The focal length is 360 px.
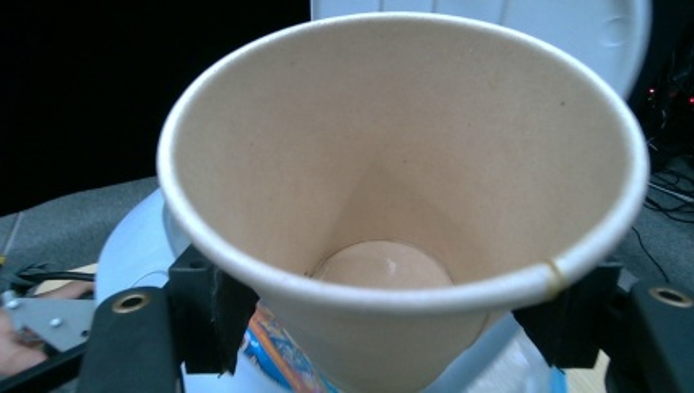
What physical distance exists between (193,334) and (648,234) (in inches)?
69.25

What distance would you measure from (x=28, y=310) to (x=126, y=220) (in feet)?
0.49

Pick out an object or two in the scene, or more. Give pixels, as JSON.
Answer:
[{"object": "cup", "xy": [401, 164]}]

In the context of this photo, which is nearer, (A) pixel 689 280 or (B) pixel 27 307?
(B) pixel 27 307

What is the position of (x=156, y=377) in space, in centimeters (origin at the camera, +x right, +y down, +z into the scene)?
(-2.7, 2.6, 5.0)

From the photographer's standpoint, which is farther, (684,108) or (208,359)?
(684,108)

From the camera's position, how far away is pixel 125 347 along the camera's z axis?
5.5 cm

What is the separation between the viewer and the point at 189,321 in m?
0.07

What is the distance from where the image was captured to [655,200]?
149.5 cm

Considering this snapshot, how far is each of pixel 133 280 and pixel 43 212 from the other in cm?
170.0

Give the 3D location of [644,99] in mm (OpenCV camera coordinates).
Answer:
(1195, -390, 1417)

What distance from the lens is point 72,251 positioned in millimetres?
1256

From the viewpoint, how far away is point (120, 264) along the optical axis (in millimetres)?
161

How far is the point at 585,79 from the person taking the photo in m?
0.07

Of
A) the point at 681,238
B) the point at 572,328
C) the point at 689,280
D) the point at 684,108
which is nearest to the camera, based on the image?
the point at 572,328

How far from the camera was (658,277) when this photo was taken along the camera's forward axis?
3.999 feet

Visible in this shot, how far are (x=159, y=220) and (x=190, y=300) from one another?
0.418 feet

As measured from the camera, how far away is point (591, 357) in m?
0.07
